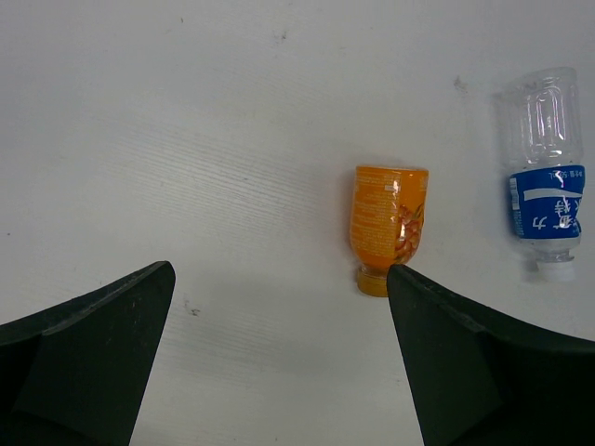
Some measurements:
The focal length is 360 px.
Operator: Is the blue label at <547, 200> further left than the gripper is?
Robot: No
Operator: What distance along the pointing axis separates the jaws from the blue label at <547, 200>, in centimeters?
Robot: 15.5cm
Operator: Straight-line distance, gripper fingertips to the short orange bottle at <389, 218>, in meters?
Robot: 0.170m
